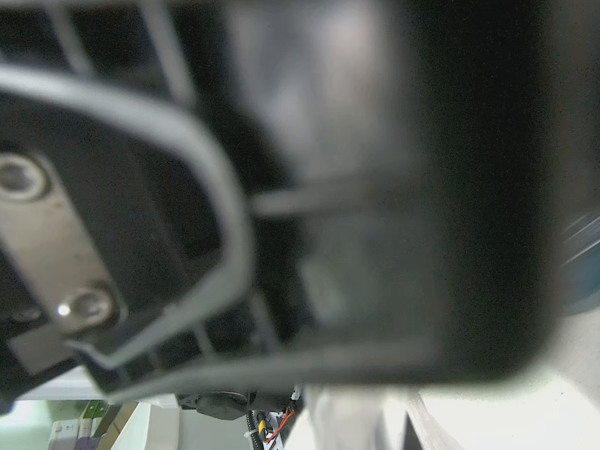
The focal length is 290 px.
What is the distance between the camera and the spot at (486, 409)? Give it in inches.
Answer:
7.9 inches
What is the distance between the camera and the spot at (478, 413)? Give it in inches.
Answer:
8.0 inches
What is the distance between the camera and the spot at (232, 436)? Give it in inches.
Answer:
18.2 inches
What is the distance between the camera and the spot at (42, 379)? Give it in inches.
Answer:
3.2 inches
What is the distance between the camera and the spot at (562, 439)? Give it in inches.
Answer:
6.3 inches
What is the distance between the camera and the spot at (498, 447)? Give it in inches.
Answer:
7.3 inches
